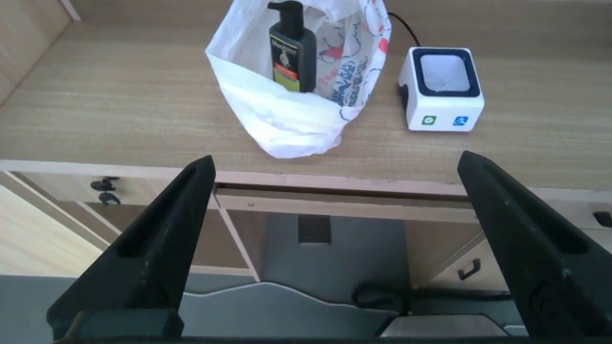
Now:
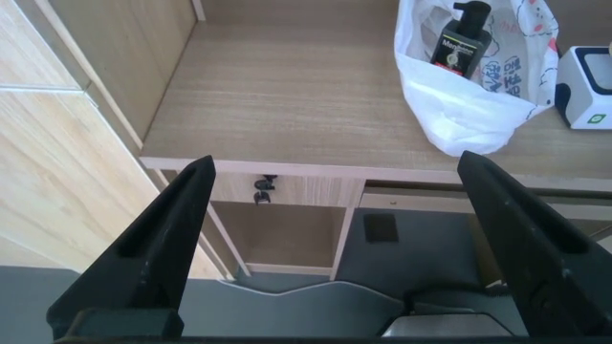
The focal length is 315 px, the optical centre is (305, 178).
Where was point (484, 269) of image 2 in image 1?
[413, 271]
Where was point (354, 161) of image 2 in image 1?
[175, 163]
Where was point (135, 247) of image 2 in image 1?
on the gripper
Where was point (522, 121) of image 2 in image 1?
[343, 122]
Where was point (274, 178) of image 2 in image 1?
[114, 179]
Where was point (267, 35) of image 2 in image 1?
[137, 36]
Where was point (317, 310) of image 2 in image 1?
[241, 310]
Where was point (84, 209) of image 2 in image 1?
out of view
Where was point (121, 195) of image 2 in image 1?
out of view
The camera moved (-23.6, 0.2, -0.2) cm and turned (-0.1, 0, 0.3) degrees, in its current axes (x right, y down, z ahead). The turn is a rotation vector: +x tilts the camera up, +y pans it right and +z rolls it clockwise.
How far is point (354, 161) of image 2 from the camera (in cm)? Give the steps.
In image 1: (175, 163)
Lens distortion: small
Corrected for the turn = (175, 163) rotated by (0.1, 0, -0.3) degrees = (175, 163)
Disparity in x = 175 - 354 = -179 px
Pixels from centre = 175 - 305 = -130 px
Depth = (focal length * move right - pixels from centre * move ahead) / disparity = (315 * (-23.6) - (-130) * (-0.2)) / (-179) = (-7434 - 26) / (-179) = -7460 / (-179) = 41.7 cm
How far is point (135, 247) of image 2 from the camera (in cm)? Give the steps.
In image 1: it moves with the camera, so can't triangulate
Depth by eye ~ 8.6 cm
